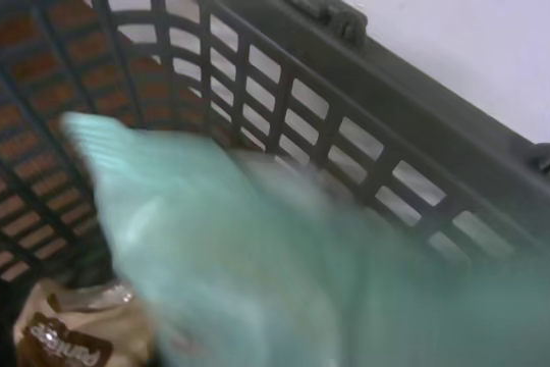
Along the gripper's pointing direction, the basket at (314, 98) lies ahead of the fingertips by 10.5 centimetres.
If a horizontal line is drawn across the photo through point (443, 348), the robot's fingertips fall above it.
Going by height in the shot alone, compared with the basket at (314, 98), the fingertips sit lower.
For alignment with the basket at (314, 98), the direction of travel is right.
